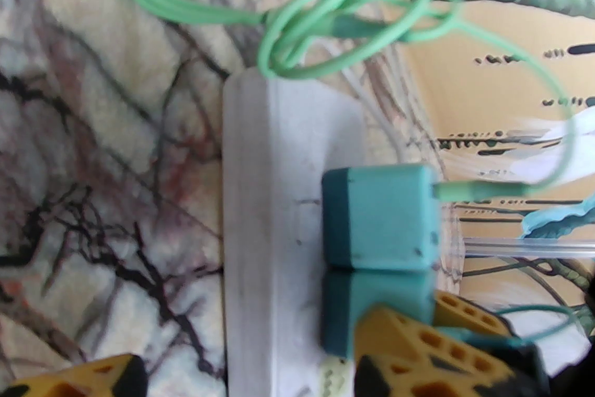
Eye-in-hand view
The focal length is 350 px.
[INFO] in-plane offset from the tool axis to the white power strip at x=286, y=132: right by 20 mm and up by 48 mm
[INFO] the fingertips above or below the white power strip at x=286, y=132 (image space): below
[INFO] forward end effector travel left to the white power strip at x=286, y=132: 60 mm
